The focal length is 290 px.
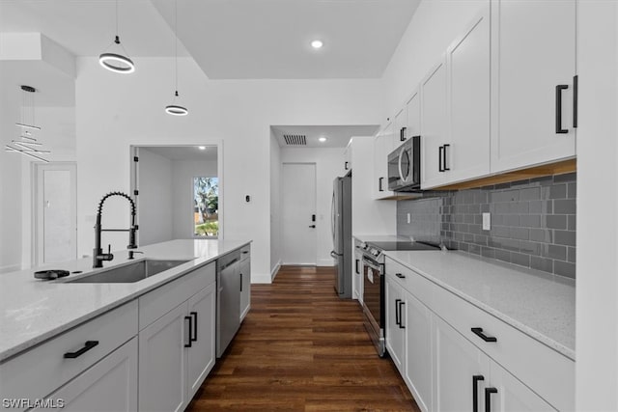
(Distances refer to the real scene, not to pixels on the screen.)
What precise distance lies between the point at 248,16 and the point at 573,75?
328cm

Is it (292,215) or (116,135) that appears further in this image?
(292,215)

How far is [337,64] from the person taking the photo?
13.9 ft

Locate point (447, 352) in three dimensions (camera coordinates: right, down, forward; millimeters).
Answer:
(608, 644, 1264)

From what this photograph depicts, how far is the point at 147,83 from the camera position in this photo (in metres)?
4.65

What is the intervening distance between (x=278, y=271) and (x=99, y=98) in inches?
167

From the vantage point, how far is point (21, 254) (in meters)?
5.71

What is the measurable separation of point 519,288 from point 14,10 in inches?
220

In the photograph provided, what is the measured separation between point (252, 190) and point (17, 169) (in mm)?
4925

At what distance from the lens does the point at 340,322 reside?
311cm

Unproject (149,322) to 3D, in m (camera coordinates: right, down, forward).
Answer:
(-0.70, 0.51, 1.25)

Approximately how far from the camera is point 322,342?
104 inches

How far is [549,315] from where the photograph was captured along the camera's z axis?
859 mm

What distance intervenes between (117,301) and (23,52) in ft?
16.2

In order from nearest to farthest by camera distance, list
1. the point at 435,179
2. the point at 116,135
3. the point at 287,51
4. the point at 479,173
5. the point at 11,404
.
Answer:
the point at 11,404 < the point at 479,173 < the point at 435,179 < the point at 287,51 < the point at 116,135

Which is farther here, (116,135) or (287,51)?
(116,135)

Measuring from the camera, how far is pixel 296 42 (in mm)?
3754

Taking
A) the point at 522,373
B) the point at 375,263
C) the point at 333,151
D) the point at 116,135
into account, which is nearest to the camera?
the point at 522,373

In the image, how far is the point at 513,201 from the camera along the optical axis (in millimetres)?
1644

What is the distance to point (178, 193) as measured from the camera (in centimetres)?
820

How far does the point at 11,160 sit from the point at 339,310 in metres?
6.81

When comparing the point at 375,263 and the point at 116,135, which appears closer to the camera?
the point at 375,263

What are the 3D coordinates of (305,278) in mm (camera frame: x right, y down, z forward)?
(-60, 1294, 5141)
